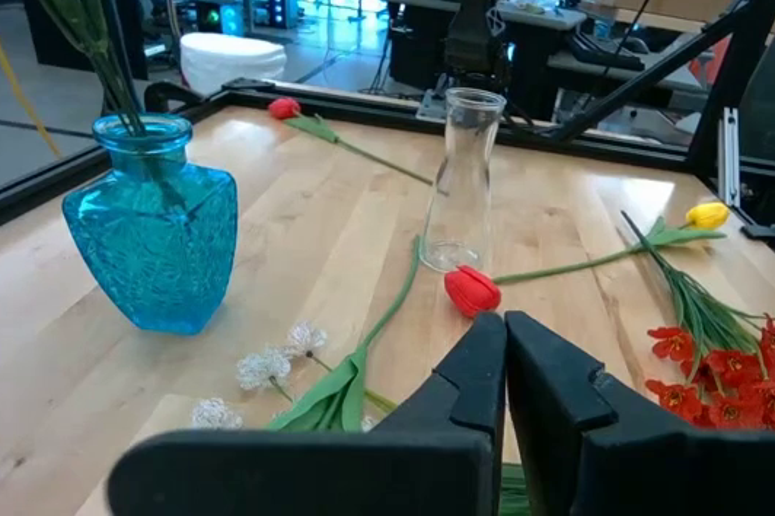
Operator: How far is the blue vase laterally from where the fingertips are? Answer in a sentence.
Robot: For the fingers to line up with the blue vase, the hand should shift 17.9 cm to the left.
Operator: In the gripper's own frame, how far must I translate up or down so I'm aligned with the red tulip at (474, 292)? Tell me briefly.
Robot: It's 8.4 cm down.
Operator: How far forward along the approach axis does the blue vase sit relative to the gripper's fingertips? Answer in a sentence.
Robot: The remaining forward travel before the fingers are even with the blue vase is 15.0 cm.
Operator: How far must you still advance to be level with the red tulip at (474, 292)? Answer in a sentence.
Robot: To be level with the red tulip at (474, 292), the gripper must still advance 21.7 cm.
